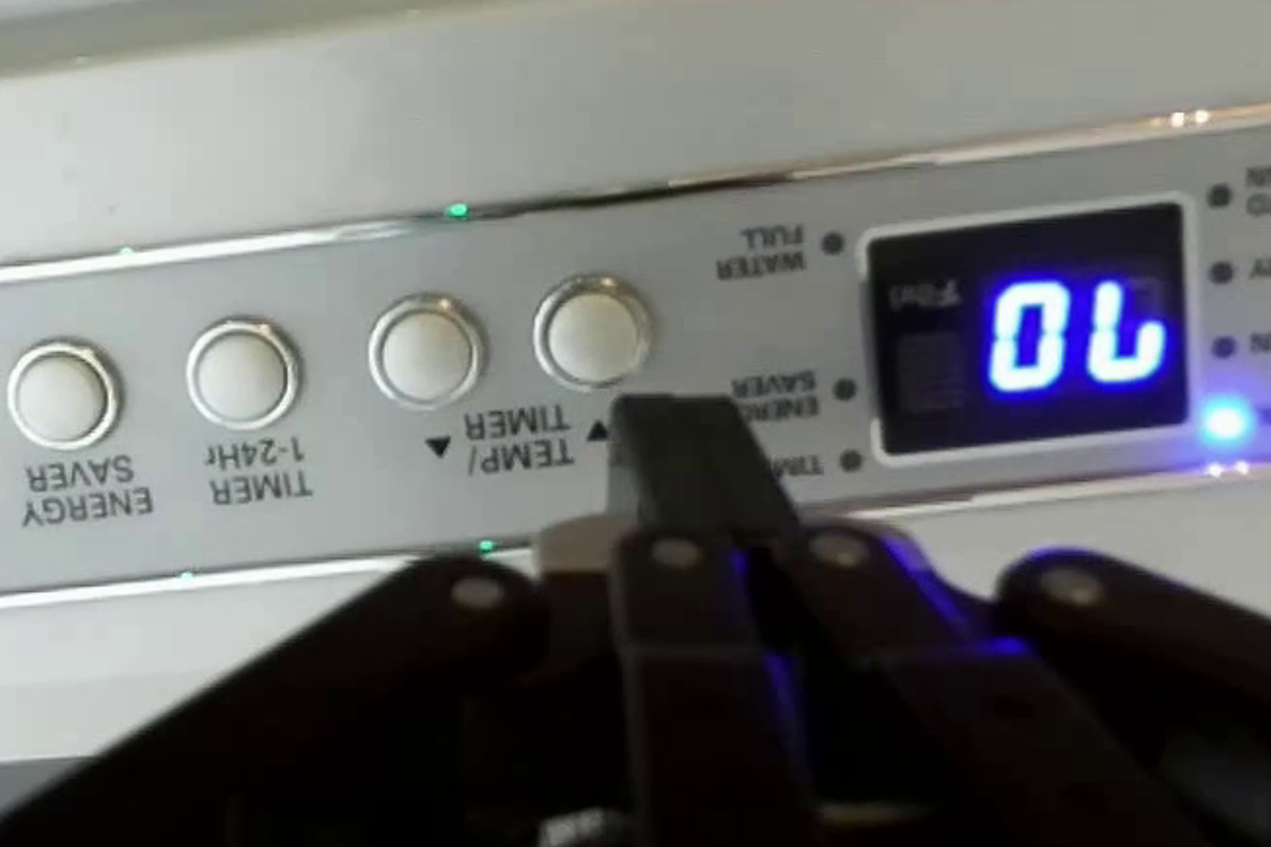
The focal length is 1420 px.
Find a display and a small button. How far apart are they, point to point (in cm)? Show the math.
Display: at (1029, 311), depth ≈ 18.8 cm
Small button: at (241, 364), depth ≈ 19.7 cm
Difference in the image plane ≈ 10.5 cm
Depth difference = 19.7 - 18.8 = 0.9 cm
Distance = √(difference in the image plane² + depth difference²) = √(10.5² + 0.9²) = 10.5 cm
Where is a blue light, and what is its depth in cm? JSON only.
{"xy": [1227, 418], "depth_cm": 19.0}
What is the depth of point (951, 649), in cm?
10.6
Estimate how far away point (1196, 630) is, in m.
0.114
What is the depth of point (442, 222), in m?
0.191
